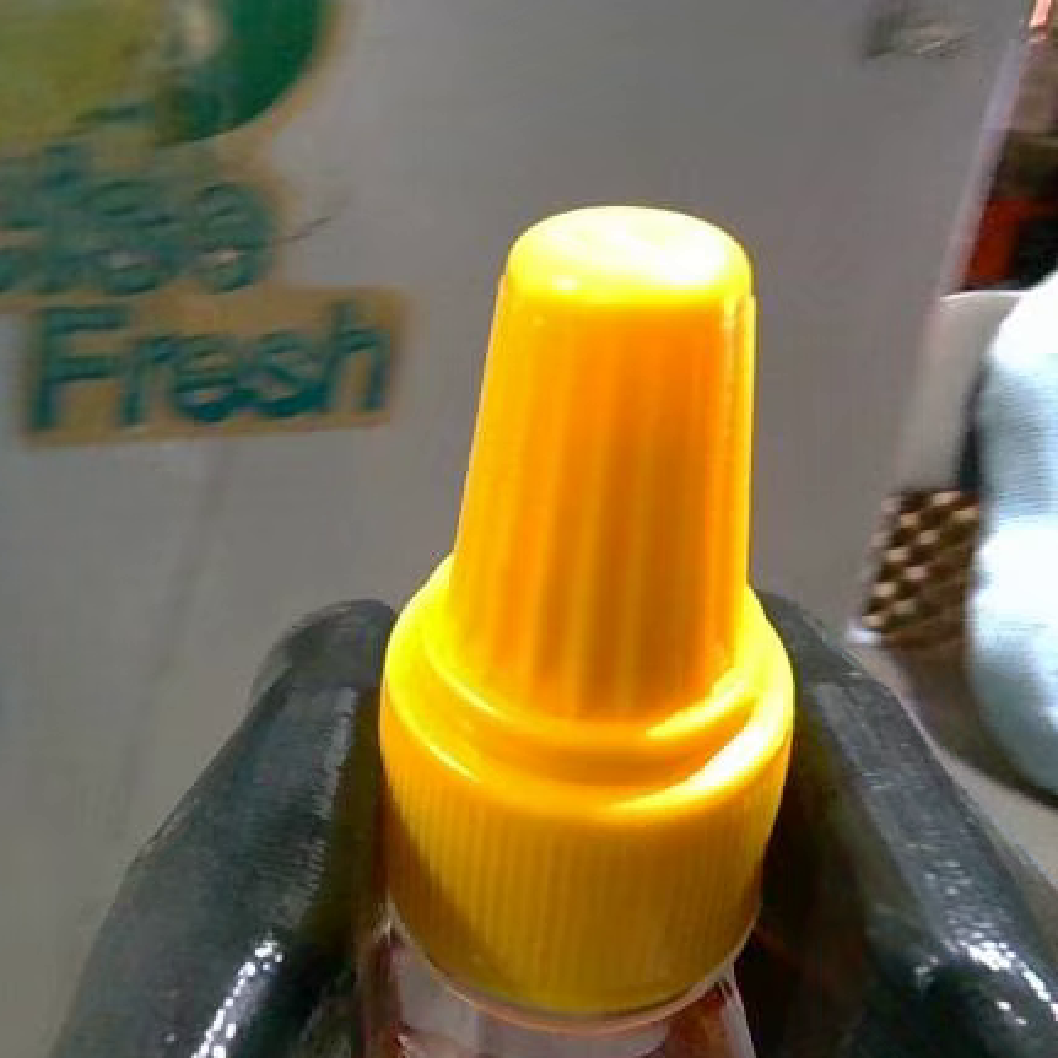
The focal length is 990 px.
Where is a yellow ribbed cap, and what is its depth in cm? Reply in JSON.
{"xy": [587, 614], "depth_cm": 5.8}
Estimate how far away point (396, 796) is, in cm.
6.7
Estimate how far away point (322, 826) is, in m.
0.06
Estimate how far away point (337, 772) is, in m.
0.06
